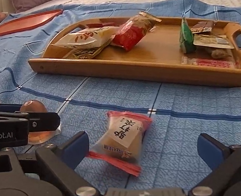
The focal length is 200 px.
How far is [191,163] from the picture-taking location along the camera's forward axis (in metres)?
0.154

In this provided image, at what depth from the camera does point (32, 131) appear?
16.3 cm

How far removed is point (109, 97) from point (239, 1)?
2.870 feet

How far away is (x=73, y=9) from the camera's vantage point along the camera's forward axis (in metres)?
0.773

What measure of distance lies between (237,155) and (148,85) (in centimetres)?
19.2

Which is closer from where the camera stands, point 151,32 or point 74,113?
point 74,113

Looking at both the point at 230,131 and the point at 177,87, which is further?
the point at 177,87

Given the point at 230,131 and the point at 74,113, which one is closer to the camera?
the point at 230,131

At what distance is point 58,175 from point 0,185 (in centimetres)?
2.3

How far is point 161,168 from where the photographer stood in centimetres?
15.8

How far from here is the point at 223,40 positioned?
297mm

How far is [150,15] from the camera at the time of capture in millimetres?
344

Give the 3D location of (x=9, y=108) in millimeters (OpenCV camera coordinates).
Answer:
(-121, 12, 193)

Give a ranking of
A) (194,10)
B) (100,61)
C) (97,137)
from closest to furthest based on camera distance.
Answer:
1. (97,137)
2. (100,61)
3. (194,10)

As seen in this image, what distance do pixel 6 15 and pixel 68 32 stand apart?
1.012m

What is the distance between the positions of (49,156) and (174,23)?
434 millimetres

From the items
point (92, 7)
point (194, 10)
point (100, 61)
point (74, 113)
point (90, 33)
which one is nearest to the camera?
point (74, 113)

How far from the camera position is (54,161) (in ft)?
0.257

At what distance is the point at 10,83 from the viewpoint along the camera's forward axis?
29.6cm

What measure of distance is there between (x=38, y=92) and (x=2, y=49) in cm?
32.7

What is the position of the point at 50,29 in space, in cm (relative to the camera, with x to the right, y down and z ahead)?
(-20.9, -19.4, 53.5)

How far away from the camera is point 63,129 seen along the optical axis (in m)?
0.212

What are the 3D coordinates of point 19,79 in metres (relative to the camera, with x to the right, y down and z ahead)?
(-0.179, -0.029, 0.320)
